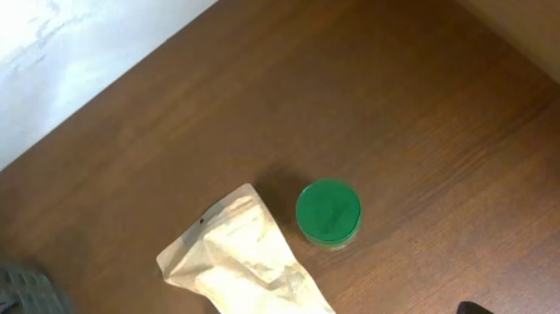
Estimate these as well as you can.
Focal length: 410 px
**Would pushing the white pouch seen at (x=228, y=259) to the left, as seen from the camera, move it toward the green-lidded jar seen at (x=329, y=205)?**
No.

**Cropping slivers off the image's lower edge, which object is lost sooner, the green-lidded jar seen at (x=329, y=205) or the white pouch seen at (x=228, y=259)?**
The white pouch.

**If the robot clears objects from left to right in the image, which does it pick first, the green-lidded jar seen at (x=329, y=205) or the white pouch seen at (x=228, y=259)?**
The white pouch.

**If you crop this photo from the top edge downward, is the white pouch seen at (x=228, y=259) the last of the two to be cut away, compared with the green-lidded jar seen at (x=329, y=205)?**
Yes.

